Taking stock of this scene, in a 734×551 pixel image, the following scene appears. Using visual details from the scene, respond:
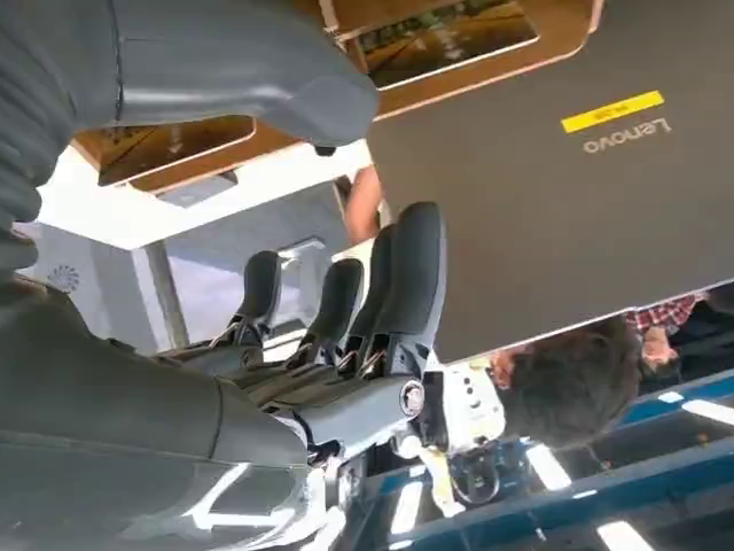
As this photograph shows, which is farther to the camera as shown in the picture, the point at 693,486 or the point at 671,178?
the point at 693,486

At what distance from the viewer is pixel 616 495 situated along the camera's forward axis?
3958 millimetres

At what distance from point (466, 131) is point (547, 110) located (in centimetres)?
6.3

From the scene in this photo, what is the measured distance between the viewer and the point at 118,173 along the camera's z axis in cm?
16.0

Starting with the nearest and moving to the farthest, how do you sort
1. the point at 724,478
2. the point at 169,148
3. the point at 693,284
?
the point at 169,148
the point at 693,284
the point at 724,478

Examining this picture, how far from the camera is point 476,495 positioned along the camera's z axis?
212.1cm

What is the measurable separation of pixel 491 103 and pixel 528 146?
51mm

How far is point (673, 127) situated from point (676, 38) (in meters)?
0.087

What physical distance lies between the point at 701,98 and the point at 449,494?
2.002 metres

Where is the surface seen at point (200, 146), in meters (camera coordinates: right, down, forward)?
(-0.052, -0.040, 0.156)

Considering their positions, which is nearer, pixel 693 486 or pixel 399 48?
pixel 399 48

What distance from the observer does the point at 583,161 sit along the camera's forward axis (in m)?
0.354

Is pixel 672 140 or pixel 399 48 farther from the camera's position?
pixel 672 140

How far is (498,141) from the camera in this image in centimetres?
37.6

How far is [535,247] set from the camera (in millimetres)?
336

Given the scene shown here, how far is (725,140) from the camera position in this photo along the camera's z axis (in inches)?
13.29

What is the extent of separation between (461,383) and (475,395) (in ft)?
0.236

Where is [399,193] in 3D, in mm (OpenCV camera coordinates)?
(25, -62, 376)

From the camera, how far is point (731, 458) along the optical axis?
3.846m

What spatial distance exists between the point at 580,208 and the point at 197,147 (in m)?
0.272

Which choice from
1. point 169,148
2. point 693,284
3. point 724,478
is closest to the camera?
point 169,148

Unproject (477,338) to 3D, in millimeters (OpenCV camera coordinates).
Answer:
(72, 40, 320)

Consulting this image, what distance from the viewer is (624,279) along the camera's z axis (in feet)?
1.031
